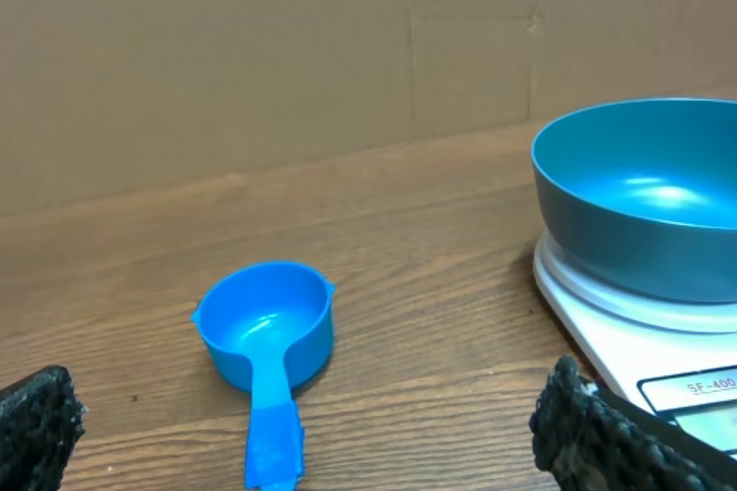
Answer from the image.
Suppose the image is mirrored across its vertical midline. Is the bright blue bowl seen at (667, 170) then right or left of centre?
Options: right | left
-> left
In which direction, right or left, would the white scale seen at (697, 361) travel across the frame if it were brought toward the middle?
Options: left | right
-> left
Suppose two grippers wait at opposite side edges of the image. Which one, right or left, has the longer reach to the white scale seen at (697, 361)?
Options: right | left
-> left
